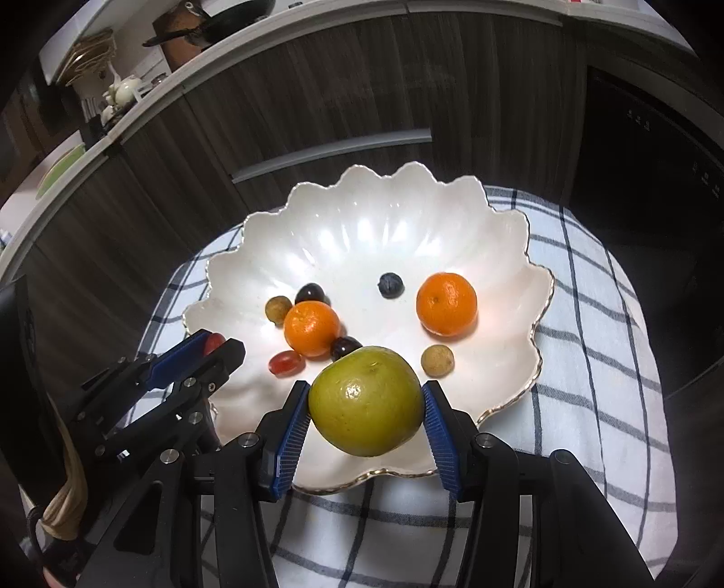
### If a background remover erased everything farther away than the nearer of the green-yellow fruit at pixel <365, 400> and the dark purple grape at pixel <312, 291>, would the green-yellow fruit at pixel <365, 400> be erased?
no

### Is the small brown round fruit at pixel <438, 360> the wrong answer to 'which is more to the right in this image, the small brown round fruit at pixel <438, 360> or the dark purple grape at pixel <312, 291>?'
no

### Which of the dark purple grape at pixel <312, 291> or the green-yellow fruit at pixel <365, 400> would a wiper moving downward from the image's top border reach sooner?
the dark purple grape

